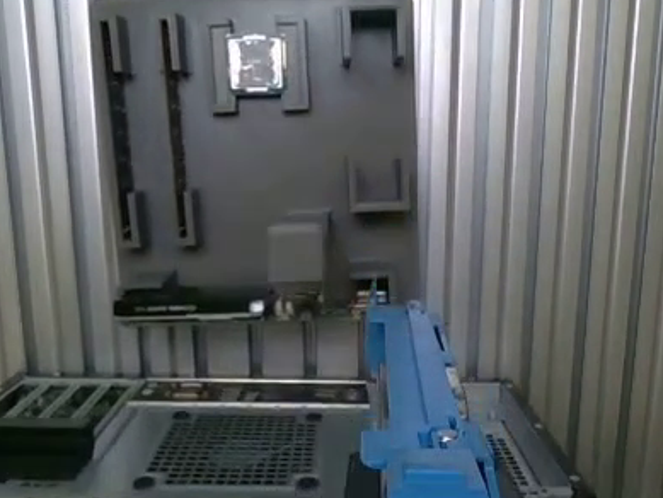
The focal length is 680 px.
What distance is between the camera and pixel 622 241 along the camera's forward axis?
1.539 feet

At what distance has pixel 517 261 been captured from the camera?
47.1 centimetres

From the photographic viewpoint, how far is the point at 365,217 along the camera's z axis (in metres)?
0.46

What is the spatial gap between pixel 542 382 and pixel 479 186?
15.4cm

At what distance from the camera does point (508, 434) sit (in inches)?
16.24

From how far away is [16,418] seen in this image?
14.29 inches

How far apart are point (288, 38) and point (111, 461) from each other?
273 millimetres

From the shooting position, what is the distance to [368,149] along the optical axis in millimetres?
452

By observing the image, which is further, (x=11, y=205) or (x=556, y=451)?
(x=11, y=205)

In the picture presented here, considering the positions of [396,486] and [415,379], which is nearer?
[396,486]

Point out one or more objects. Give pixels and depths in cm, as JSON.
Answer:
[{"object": "disk", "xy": [420, 367], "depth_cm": 18.6}]

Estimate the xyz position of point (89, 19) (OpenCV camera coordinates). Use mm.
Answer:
(-147, -139, 429)

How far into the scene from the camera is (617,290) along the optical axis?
476mm

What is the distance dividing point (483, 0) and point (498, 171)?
0.11 meters

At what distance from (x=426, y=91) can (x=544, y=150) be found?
9.1cm

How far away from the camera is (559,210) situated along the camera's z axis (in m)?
0.47

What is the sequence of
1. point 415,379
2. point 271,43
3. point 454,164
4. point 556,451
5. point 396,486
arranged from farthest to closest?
point 454,164, point 271,43, point 556,451, point 415,379, point 396,486

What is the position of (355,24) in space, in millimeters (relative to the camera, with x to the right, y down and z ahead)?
(16, -142, 437)
